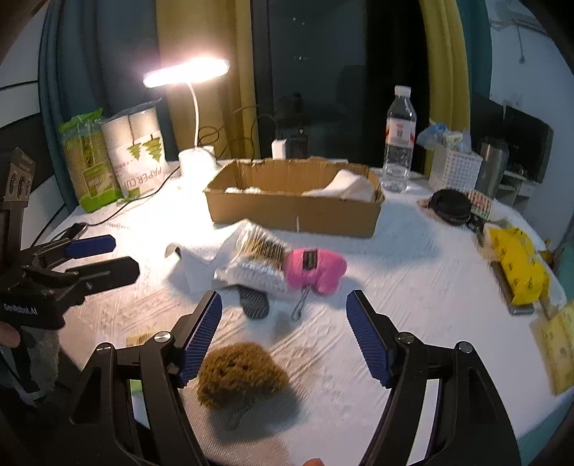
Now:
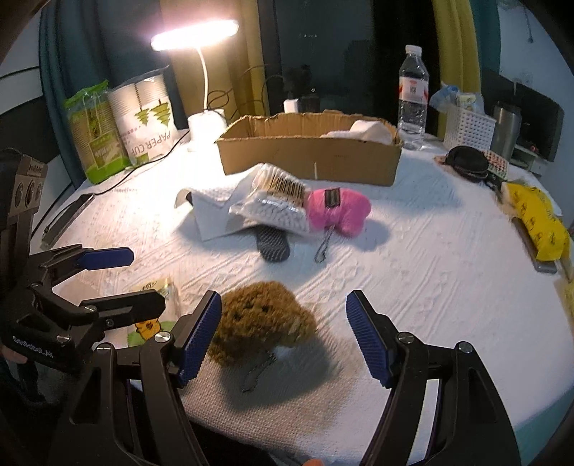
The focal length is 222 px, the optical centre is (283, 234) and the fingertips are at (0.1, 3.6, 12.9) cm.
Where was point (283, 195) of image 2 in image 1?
[263, 259]
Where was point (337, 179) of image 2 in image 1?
[318, 232]
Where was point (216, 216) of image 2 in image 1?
[202, 273]
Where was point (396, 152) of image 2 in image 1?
[377, 207]
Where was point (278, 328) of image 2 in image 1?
[256, 383]
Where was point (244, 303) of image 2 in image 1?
[228, 361]
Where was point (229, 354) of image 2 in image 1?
[216, 402]
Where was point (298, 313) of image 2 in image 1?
[272, 371]
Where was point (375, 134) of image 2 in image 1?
[356, 188]
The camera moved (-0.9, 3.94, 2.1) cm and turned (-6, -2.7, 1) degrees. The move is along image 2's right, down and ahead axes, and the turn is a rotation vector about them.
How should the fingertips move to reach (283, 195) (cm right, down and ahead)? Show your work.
Match in image 1: (263, 259)
Lens distortion: small
Corrected for the turn = (263, 259) rotated by (6, 2.7, -1) degrees = (274, 236)
Shift in y = 236 - 195 = 41 px
Pixels from centre = 236 - 234 = 2 px
Depth = (focal length × move down - pixels from centre × move ahead) / shift = (222 × 3.94 - 2 × 2.1) / 41 = (874.68 - 4.2) / 41 = 870.48 / 41 = 21.2 cm
Right of the camera = (x - centre x) × depth / focal length = (283 - 283) × 21.2 / 222 = 0.0 cm
Down from the camera = (y - centre y) × depth / focal length = (195 - 234) × 21.2 / 222 = -3.7 cm
Offset = (right, down, depth) - fingertips = (0.0, -3.7, 21.2) - (0.1, 3.6, 12.9) = (-0.1, -7.3, 8.3) cm
Between the fingers? no
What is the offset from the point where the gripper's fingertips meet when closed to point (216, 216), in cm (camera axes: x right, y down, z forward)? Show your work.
Match in image 1: (202, 273)
Lens distortion: too large to triangulate
Estimated depth ≈ 22.9 cm
Right of the camera ≈ -7.2 cm
Down from the camera ≈ -1.9 cm
Offset = (right, down, depth) - fingertips = (-7.2, -1.9, 22.9) - (0.1, 3.6, 12.9) = (-7.3, -5.5, 10.0) cm
Between the fingers? no
